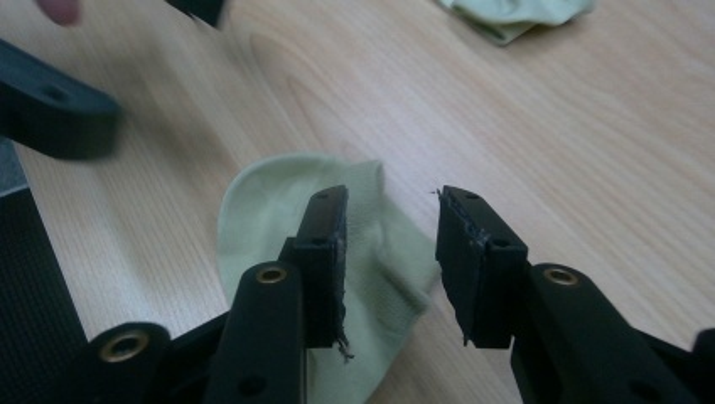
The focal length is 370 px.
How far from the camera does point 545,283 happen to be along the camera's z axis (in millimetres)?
68

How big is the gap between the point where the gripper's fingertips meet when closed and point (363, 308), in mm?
29

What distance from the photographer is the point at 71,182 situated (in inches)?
6.30

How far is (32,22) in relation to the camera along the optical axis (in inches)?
7.99

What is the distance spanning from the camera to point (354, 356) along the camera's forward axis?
107 mm

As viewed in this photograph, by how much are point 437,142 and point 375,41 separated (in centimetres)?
7.3

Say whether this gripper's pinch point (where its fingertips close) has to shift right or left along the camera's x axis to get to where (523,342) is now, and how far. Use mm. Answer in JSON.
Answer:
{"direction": "right", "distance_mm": 23}

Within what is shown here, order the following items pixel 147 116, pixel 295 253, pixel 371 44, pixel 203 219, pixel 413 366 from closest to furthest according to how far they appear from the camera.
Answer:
pixel 295 253
pixel 413 366
pixel 203 219
pixel 147 116
pixel 371 44

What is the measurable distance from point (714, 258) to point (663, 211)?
25 millimetres

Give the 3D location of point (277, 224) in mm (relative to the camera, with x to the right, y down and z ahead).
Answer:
(-31, 9, 143)

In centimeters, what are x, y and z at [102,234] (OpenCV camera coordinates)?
(-10.5, 1.4, 15.0)

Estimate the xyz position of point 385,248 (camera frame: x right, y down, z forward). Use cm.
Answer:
(1.0, 1.7, 13.1)

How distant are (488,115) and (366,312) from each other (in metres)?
0.120

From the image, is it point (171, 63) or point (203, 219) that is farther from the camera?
point (171, 63)

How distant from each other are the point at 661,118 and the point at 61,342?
0.283m

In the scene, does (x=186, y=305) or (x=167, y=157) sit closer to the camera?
(x=186, y=305)

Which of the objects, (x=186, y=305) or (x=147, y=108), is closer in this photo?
(x=186, y=305)

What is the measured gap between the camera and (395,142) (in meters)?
0.174

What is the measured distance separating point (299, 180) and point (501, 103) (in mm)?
111

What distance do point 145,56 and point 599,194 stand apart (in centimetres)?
23.7

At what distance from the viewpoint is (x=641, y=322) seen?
141 mm

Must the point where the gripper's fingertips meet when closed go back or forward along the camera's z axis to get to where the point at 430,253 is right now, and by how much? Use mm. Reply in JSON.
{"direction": "forward", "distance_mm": 30}

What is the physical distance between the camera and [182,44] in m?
0.199

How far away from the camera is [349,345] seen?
0.109m

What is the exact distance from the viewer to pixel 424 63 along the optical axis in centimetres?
19.7

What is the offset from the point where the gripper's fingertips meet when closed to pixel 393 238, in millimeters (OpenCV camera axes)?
(5, 7, 28)

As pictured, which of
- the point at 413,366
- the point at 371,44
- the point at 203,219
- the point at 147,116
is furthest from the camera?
the point at 371,44
